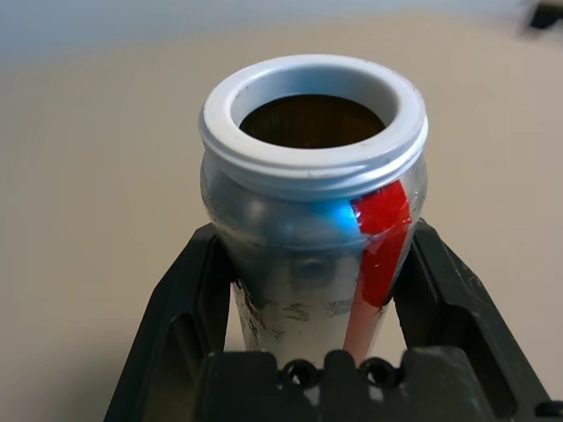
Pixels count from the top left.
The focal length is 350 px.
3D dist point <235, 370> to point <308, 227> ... 2.9 centimeters.
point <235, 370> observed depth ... 6.0 centimeters.
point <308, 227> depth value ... 7.1 centimeters.
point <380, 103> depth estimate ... 8.6 centimeters.
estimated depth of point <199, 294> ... 8.2 centimeters.
